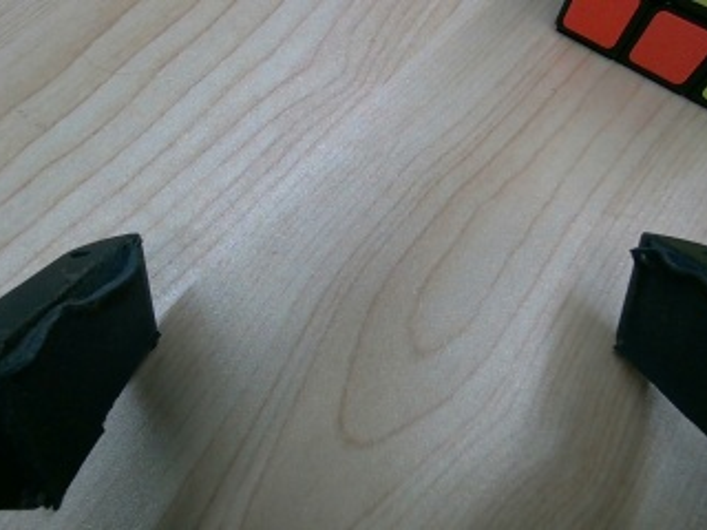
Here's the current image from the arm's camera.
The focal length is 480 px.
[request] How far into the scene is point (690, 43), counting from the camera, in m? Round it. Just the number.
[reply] 0.11
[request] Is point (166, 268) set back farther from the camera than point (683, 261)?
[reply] yes
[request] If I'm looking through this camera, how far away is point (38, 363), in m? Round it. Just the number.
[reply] 0.06
